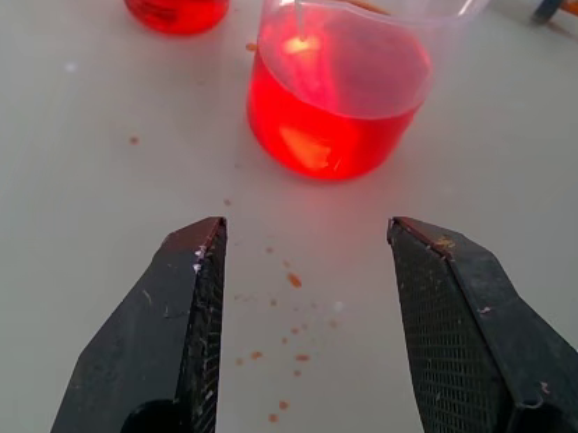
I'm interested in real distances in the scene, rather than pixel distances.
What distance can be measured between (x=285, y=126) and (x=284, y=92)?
0.061ft

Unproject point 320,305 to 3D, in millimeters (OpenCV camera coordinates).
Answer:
(13, 38, 242)

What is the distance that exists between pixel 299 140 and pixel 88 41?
13.9cm

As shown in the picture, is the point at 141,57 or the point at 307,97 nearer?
the point at 307,97

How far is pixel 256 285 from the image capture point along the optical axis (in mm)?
242

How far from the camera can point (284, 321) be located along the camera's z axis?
23.3 centimetres

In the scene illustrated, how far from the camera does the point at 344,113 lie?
0.804 ft

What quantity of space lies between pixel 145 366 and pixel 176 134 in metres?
0.228

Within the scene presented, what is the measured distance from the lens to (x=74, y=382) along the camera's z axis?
0.063 metres

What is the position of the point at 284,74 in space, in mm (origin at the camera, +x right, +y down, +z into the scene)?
(-2, -63, 242)

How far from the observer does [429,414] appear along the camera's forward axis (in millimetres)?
83

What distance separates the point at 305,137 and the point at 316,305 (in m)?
0.078

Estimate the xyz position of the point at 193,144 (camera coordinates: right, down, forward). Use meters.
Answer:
(-0.049, -0.037, 0.278)

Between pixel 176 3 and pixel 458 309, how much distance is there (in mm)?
276

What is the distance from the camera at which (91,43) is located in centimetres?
30.1

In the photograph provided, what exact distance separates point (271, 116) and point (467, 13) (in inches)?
3.80

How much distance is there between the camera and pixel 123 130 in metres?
0.274

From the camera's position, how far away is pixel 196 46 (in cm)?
31.8

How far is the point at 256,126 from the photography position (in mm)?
283
